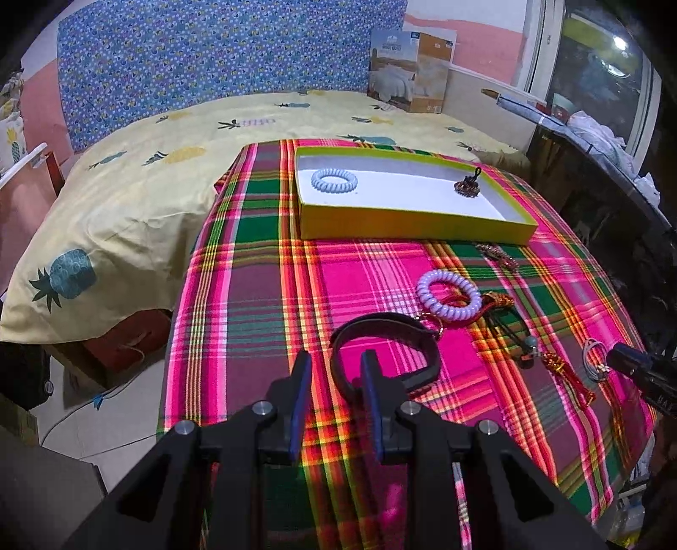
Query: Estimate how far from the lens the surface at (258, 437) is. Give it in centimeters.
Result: 6.6
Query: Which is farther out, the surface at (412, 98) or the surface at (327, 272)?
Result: surface at (412, 98)
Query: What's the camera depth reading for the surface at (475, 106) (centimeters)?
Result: 104.0
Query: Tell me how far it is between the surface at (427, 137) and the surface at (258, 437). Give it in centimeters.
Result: 99.3
